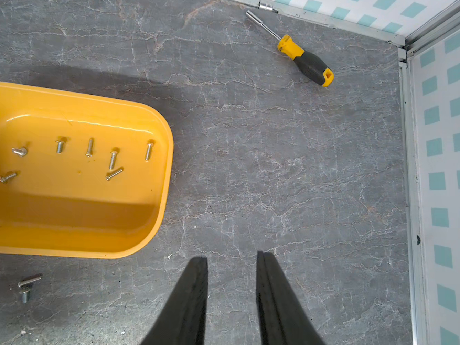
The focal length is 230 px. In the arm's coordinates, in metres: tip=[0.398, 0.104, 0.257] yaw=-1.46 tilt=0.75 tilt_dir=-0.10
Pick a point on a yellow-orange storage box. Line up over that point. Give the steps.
Yellow-orange storage box: pixel (25, 245)
Spot straight below the gripper: (200, 229)
Error right in the image ~ -0.185 m
Error up in the image ~ -0.010 m
Image right, in the arm's axes = (cos(yaw), sin(yaw)) = (cos(-1.46), sin(-1.46)) = (0.111, -0.994)
Image up, in the arm's axes = (-sin(yaw), cos(yaw)) = (0.994, 0.111)
Move = error right * image right + error up * image up = -0.185 * (0.111, -0.994) + (-0.010) * (0.994, 0.111) = (-0.030, 0.183) m
Goal = tip + move = (0.398, 0.104) + (-0.030, 0.183) = (0.368, 0.287) m
Distance to move = sqrt((-0.030)**2 + 0.183**2) = 0.185 m
Lined up before the move (within 0.02 m)? 0.185 >= 0.02, so no
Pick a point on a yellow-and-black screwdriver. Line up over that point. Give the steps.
Yellow-and-black screwdriver: pixel (304, 59)
Spot straight below the gripper: (200, 229)
Error right in the image ~ 0.162 m
Error up in the image ~ 0.258 m
Image right, in the arm's axes = (cos(yaw), sin(yaw)) = (cos(-1.46), sin(-1.46)) = (0.111, -0.994)
Image up, in the arm's axes = (-sin(yaw), cos(yaw)) = (0.994, 0.111)
Move = error right * image right + error up * image up = 0.162 * (0.111, -0.994) + 0.258 * (0.994, 0.111) = (0.274, -0.132) m
Goal = tip + move = (0.398, 0.104) + (0.274, -0.132) = (0.672, -0.028) m
Distance to move = sqrt(0.274**2 + (-0.132)**2) = 0.304 m
Lined up before the move (within 0.02 m)? 0.304 >= 0.02, so no
